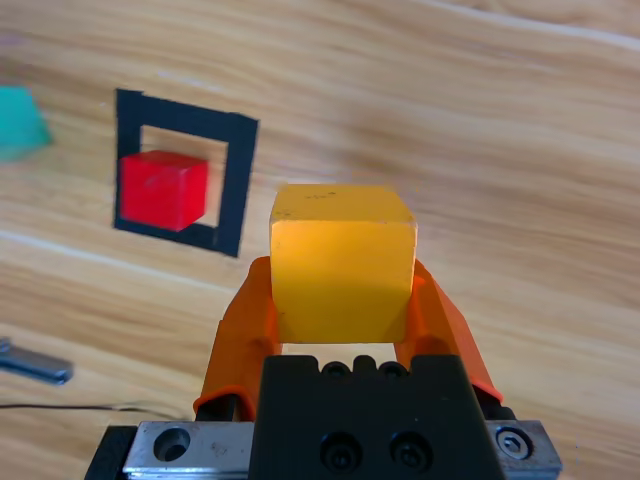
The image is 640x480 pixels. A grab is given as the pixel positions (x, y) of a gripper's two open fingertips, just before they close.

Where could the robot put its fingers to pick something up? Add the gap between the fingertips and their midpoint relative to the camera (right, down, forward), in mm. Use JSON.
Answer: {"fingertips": [[185, 231], [190, 142]], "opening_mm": 64, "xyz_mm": [-92, -41, 271]}

